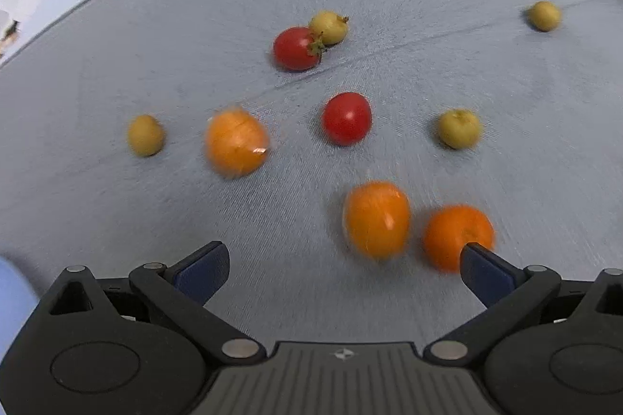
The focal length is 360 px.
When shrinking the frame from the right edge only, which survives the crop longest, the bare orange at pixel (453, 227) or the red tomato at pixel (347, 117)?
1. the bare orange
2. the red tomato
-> 2.
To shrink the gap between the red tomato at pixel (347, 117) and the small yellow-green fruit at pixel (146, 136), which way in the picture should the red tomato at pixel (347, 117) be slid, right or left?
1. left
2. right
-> 1.
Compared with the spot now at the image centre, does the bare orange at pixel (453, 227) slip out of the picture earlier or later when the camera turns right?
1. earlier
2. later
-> 2.
